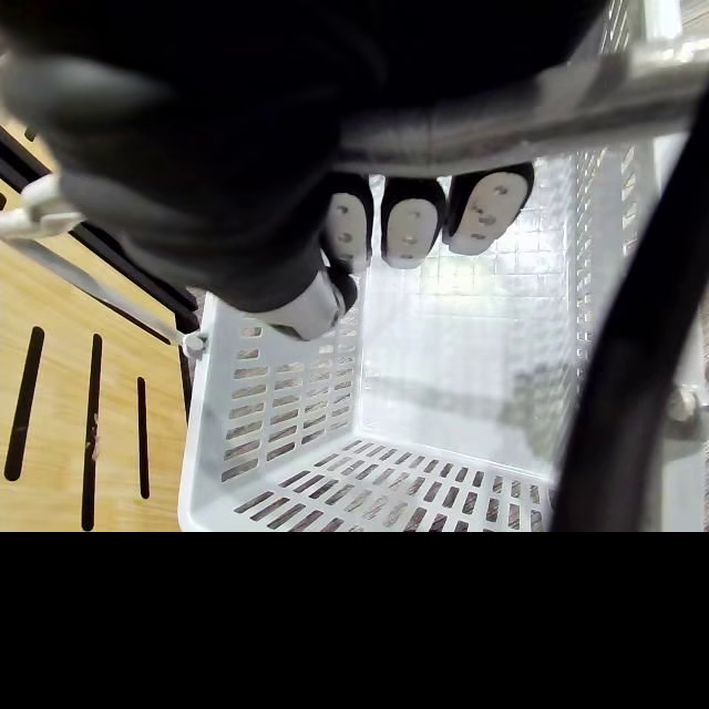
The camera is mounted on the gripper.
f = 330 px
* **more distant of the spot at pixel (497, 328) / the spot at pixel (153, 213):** The spot at pixel (497, 328)
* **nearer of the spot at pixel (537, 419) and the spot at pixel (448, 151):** The spot at pixel (448, 151)
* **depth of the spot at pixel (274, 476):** 26.8 cm
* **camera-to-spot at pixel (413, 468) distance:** 29.5 cm
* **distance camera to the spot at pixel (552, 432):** 26.8 cm
